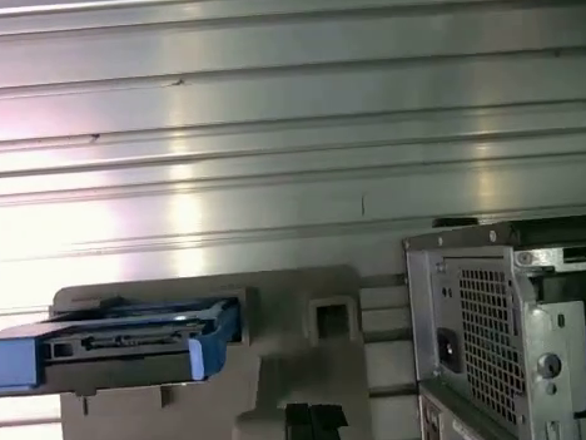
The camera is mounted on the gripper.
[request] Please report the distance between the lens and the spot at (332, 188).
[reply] Around 0.367 meters.
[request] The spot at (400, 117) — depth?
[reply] 0.373 meters or so.
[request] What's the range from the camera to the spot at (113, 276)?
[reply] The camera is 0.356 meters from the spot at (113, 276).
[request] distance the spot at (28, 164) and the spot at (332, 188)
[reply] ~0.225 meters
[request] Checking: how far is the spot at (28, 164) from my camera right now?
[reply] The spot at (28, 164) sits about 0.362 meters away.
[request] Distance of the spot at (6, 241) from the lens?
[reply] 0.357 meters or so.
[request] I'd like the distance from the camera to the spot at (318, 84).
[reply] Depth: 0.373 meters.
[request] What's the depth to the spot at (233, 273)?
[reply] Somewhere near 0.354 meters.
